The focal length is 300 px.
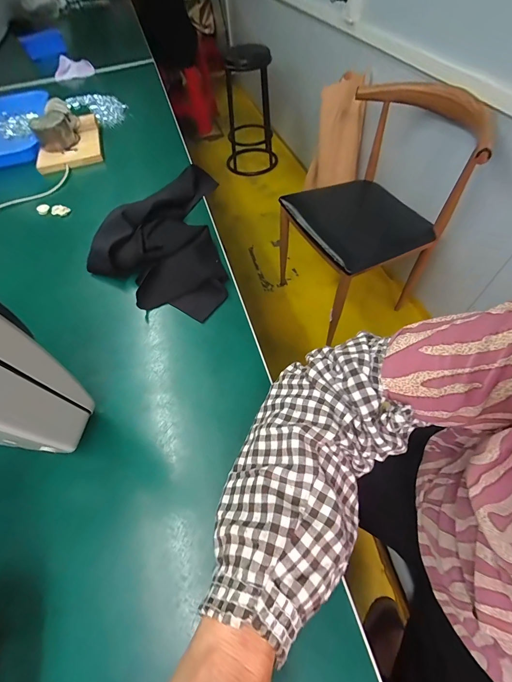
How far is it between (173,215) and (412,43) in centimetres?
127.4

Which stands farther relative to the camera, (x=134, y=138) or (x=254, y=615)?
(x=134, y=138)

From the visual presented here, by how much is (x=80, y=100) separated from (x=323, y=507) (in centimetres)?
123.5

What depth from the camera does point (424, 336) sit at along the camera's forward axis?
0.24m

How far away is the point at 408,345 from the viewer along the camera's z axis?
24.4 centimetres

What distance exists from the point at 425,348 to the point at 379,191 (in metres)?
1.18

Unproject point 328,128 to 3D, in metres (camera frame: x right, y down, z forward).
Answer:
(0.325, -0.947, 1.326)

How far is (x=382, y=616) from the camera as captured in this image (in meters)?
0.70

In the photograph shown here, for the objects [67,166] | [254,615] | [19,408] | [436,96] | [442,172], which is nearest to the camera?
[254,615]

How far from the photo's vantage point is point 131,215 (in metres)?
0.47

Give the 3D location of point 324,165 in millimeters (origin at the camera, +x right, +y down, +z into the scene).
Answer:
(347, -891, 1505)

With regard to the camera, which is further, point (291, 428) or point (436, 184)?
point (436, 184)

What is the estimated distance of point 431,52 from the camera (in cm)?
108.7

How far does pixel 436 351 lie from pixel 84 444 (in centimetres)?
35.2

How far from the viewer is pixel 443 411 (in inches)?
9.02

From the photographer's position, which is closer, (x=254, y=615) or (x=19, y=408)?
(x=254, y=615)

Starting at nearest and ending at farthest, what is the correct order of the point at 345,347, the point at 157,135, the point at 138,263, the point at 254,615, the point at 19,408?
1. the point at 254,615
2. the point at 19,408
3. the point at 345,347
4. the point at 138,263
5. the point at 157,135

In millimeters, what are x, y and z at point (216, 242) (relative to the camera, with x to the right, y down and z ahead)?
(-62, -154, 465)

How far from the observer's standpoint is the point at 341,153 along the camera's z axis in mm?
1431

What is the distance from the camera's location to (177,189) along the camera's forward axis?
0.54 metres

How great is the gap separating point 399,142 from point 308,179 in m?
0.50

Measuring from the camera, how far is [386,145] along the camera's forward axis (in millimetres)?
1252

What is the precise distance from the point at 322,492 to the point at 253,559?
66 mm
